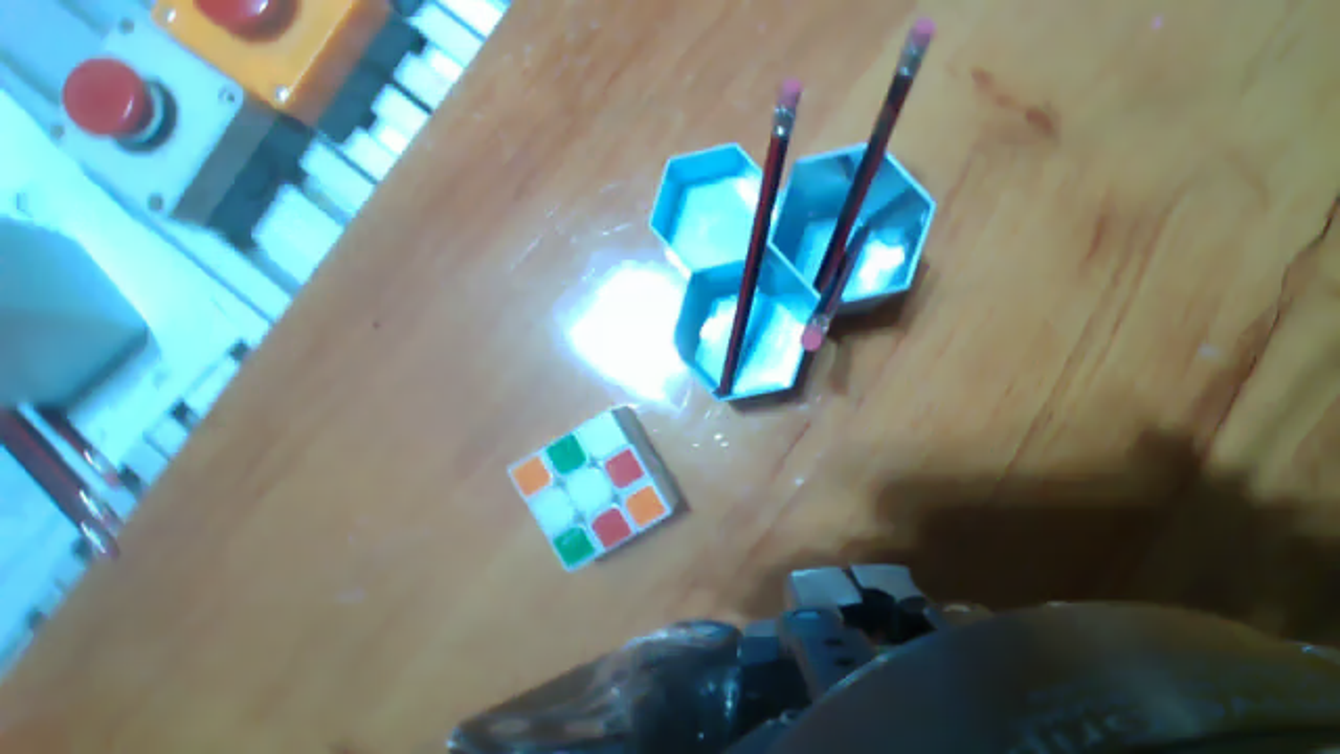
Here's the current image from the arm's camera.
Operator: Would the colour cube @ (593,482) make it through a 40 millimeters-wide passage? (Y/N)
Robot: N
